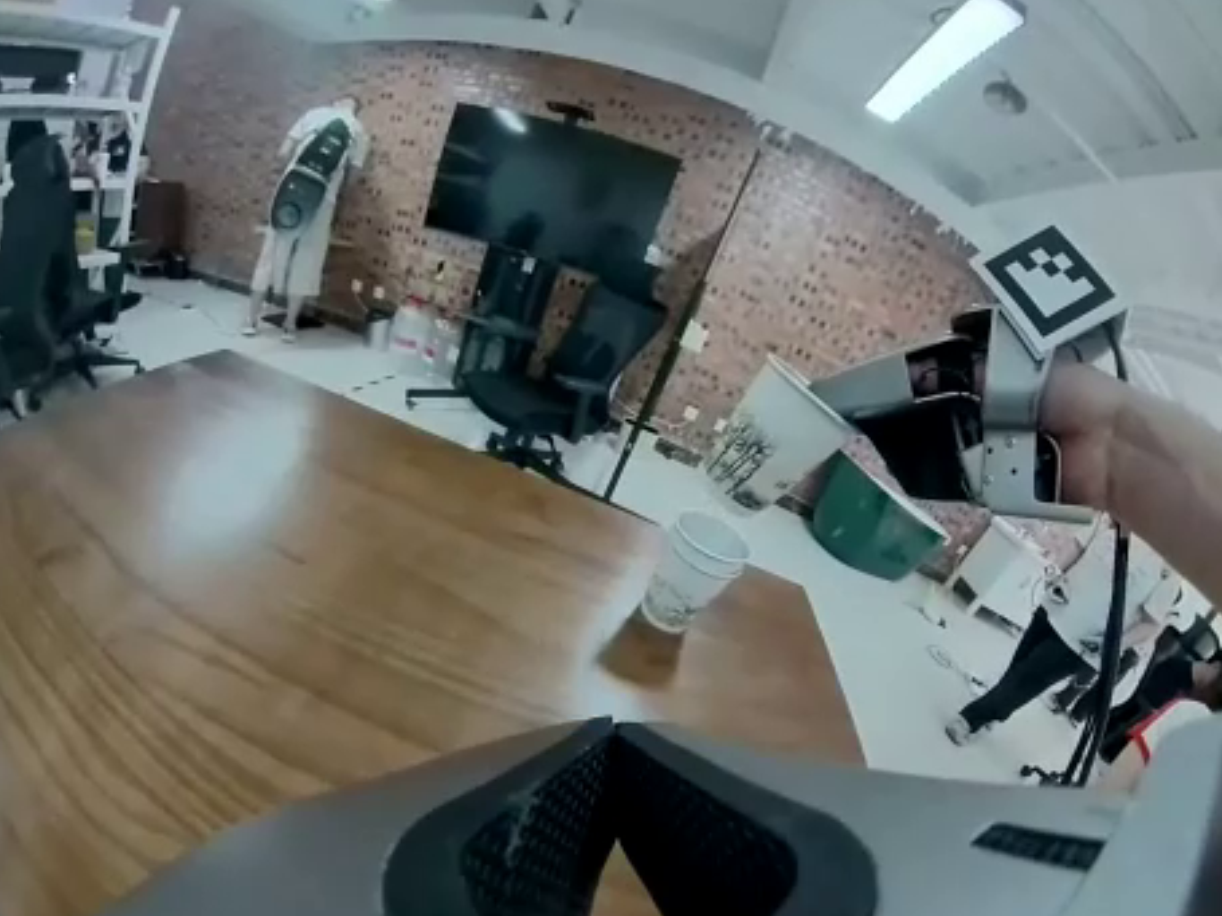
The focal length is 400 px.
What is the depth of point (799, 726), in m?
0.331
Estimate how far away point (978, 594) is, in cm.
279.3
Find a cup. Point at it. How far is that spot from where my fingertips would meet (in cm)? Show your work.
Where the fingertips would meet: at (638, 692), depth ≈ 11.0 cm
Cup: at (707, 552), depth ≈ 33.1 cm
Ahead = object depth - fingertip depth = 33.1 - 11.0 = 22.1 cm
Right of the fingertips ≈ 7.3 cm
Down from the fingertips ≈ -1.5 cm
Straight-line distance = sqrt(ahead^2 + right^2 + down^2) = sqrt(22.1^2 + 7.3^2 + (-1.5)^2) = 23.3 cm
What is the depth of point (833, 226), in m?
2.181
